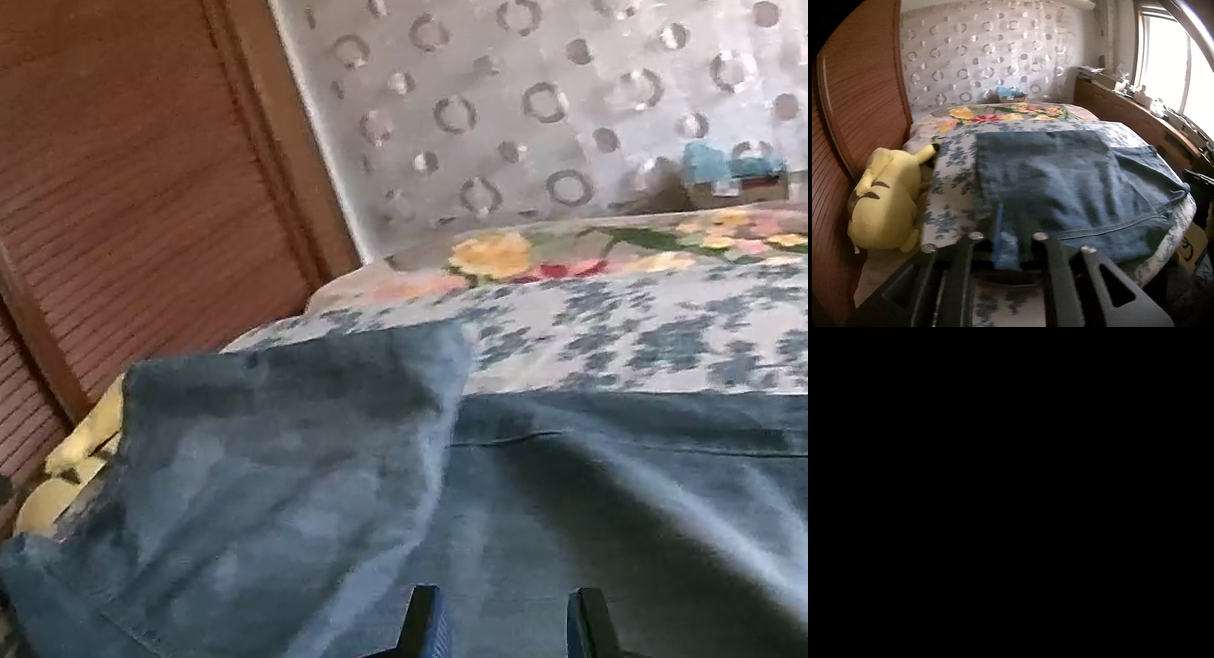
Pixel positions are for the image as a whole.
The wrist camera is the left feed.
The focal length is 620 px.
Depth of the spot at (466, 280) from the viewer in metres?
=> Around 1.309 metres.
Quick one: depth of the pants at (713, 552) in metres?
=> Around 0.205 metres.
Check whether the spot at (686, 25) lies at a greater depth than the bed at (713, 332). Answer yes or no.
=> Yes.
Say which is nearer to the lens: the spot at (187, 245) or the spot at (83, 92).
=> The spot at (83, 92).
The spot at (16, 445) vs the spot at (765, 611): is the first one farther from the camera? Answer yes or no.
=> Yes.
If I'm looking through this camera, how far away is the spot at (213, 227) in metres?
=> Around 1.249 metres.
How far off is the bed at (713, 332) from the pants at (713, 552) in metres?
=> Around 0.204 metres.
